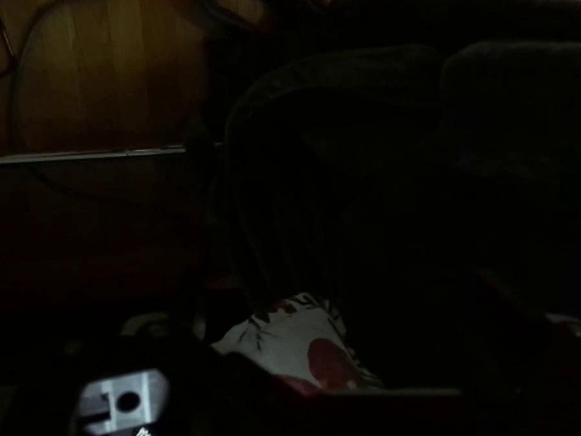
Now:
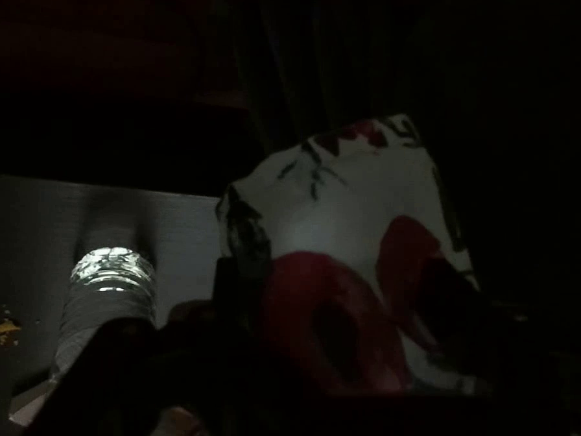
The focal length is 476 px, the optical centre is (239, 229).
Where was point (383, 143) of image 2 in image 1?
[293, 310]
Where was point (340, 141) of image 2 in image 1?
[269, 314]
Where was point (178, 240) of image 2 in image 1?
hidden
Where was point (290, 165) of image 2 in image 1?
[245, 336]
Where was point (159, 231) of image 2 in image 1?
hidden
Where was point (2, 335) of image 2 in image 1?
out of view
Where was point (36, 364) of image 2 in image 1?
out of view
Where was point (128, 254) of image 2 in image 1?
hidden
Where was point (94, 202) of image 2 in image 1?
hidden
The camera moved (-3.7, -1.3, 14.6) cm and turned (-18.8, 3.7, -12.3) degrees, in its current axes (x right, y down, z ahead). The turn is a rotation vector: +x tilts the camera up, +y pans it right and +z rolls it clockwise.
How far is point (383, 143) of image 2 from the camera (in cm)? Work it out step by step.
Same point in image 1: (293, 310)
Lens distortion: small
Without the rotation = (293, 310) rotated by (18.8, -3.7, 12.3) degrees = (260, 160)
Disparity in x = 260 - 383 = -123 px
Pixels from centre = 260 - 239 = 21 px
Depth = (focal length × move right - pixels from centre × move ahead) / disparity = (476 × (-3.7) - 21 × 14.6) / (-123) = (-1761.2 - 306.6) / (-123) = -2067.8 / (-123) = 16.8 cm
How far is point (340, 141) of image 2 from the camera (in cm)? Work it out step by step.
Same point in image 1: (269, 314)
Lens distortion: small
Without the rotation = (269, 314) rotated by (18.8, -3.7, 12.3) degrees = (236, 159)
Disparity in x = 236 - 340 = -104 px
Pixels from centre = 236 - 239 = -3 px
Depth = (focal length × move right - pixels from centre × move ahead) / disparity = (476 × (-3.7) - (-3) × 14.6) / (-104) = (-1761.2 - (-43.8)) / (-104) = -1717.4 / (-104) = 16.5 cm
